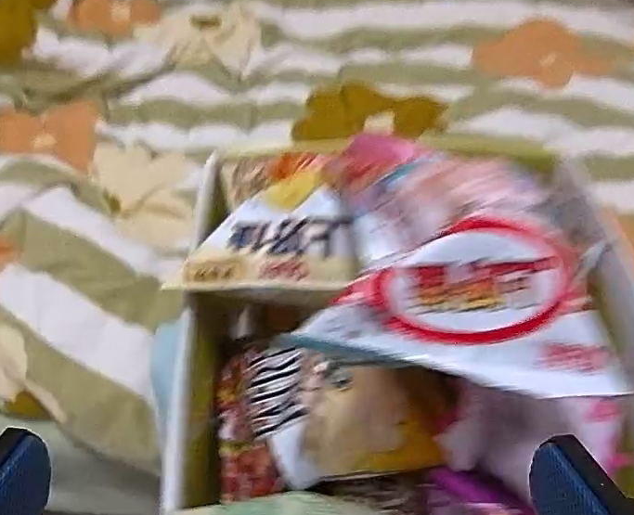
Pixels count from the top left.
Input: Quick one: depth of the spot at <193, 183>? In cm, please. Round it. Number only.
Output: 77
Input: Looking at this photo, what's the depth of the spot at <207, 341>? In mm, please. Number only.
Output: 301
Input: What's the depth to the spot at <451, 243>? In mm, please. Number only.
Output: 184
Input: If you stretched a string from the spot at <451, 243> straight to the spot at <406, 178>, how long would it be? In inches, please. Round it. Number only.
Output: 2
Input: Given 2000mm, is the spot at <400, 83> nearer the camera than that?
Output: yes
